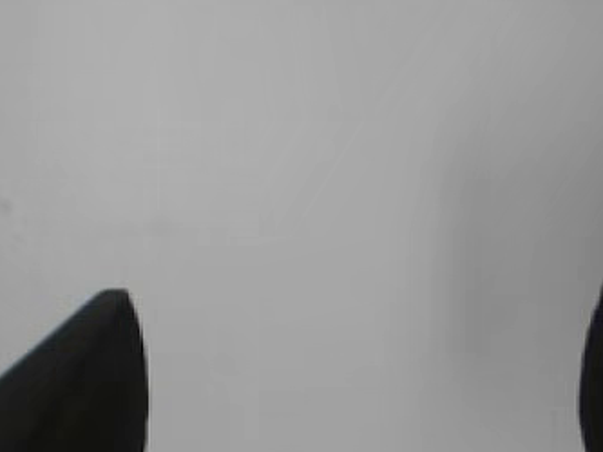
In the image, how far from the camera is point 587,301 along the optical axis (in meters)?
0.339

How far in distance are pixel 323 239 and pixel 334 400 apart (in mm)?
65

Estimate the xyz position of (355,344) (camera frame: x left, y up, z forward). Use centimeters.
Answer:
(-2.1, -4.6, 34.9)

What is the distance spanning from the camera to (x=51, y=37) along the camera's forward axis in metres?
0.331

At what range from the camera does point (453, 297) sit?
1.123 ft

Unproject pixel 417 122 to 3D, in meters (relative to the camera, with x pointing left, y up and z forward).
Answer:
(-0.043, 0.039, 0.328)

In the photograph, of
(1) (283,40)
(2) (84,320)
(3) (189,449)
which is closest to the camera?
(2) (84,320)

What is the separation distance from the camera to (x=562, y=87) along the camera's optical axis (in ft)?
1.055

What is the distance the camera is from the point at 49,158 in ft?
1.118

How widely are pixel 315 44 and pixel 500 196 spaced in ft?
0.296

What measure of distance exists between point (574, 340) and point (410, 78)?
121mm

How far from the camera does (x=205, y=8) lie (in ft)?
1.065

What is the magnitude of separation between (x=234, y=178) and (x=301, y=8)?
6.8 centimetres

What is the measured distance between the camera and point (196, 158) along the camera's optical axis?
0.337 metres

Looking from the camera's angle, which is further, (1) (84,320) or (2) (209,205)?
(2) (209,205)

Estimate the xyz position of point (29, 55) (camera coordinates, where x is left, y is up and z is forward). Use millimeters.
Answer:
(99, 63, 333)

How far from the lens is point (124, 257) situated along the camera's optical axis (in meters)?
0.348

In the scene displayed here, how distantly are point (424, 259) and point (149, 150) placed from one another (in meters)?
0.112

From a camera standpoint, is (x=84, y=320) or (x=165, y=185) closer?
(x=84, y=320)

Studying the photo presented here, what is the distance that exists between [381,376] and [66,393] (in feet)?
0.875

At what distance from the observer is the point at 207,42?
0.327 metres

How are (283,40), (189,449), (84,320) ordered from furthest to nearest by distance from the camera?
1. (189,449)
2. (283,40)
3. (84,320)

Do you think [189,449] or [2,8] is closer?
[2,8]
